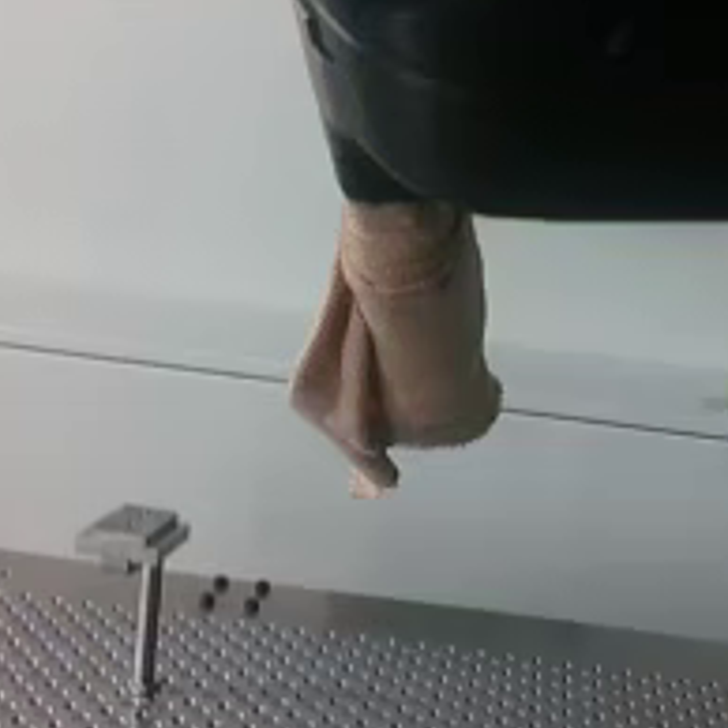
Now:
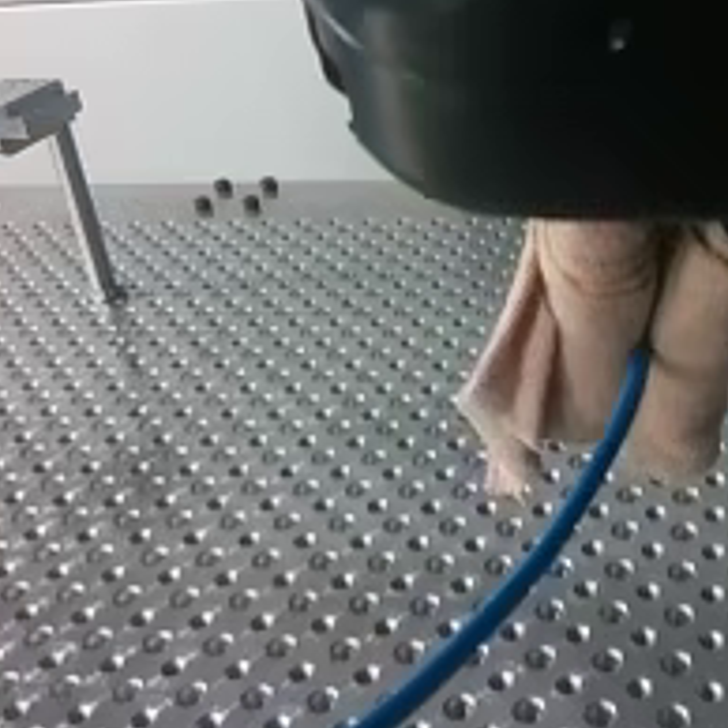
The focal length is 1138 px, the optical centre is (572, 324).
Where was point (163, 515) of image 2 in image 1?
out of view
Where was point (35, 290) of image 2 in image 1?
[73, 674]
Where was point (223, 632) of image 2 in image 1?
out of view
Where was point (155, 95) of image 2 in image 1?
[85, 444]
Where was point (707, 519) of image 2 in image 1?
out of view
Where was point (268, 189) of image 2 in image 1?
[261, 591]
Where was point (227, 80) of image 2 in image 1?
[159, 441]
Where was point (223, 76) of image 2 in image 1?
[156, 438]
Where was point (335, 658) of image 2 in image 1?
out of view
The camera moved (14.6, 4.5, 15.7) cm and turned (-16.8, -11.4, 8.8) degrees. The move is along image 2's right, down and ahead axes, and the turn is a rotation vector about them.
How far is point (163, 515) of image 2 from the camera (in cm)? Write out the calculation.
In image 1: out of view, so can't triangulate
Depth ≈ 41.1 cm
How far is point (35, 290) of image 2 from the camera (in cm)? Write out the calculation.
In image 1: (73, 674)
Lens distortion: small
With the camera's turn undone = (73, 674) rotated by (16.8, 11.4, -8.8) degrees = (370, 368)
Disparity in x = 370 − 35 = 335 px
Pixels from centre = 370 − 572 = -202 px
Depth = (focal length × move right − pixels from centre × move ahead) / disparity = (1138 × 14.6 − (-202) × 15.7) / 335 = (16614.8 − (-3171.4)) / 335 = 19786.2 / 335 = 59.1 cm
